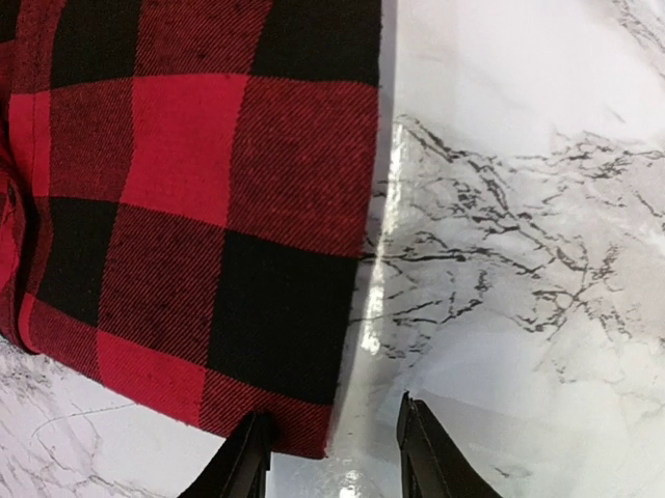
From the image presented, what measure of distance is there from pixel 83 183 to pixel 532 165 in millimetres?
143

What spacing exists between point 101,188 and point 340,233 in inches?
3.13

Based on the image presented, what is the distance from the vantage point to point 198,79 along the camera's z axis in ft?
0.276

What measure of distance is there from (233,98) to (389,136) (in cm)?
4.6

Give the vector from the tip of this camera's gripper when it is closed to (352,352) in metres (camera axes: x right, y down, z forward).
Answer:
(0.007, -0.021, 0.008)

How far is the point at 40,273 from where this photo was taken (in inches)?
4.28

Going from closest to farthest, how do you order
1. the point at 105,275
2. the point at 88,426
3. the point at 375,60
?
the point at 375,60 → the point at 105,275 → the point at 88,426

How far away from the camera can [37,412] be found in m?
0.141

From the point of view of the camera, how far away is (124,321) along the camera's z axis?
0.097 meters

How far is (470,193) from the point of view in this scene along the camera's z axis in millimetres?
94

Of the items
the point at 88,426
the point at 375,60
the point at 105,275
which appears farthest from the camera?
the point at 88,426

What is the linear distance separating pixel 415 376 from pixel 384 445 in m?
0.025

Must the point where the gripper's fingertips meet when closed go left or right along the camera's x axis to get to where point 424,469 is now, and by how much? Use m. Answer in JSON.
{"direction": "right", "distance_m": 0.024}

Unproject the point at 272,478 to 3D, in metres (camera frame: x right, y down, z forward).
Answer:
(-0.018, 0.081, 0.106)

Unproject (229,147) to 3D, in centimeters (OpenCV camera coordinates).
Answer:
(-2.4, -2.5, 8.7)

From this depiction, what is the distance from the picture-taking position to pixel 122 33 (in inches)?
3.27

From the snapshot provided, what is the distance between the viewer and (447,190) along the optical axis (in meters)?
0.096

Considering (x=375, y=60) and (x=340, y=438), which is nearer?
(x=375, y=60)

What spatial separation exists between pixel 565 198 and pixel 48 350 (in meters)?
0.184

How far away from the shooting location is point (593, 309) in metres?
0.084

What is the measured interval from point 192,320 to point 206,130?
52 millimetres

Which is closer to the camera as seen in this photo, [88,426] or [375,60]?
[375,60]

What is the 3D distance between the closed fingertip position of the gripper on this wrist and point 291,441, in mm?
12

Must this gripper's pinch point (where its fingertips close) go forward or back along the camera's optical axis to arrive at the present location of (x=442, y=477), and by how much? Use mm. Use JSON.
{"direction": "back", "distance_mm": 32}

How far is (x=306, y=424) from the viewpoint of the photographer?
93 millimetres

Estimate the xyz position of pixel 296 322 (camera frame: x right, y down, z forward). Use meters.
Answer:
(-0.007, 0.020, 0.091)
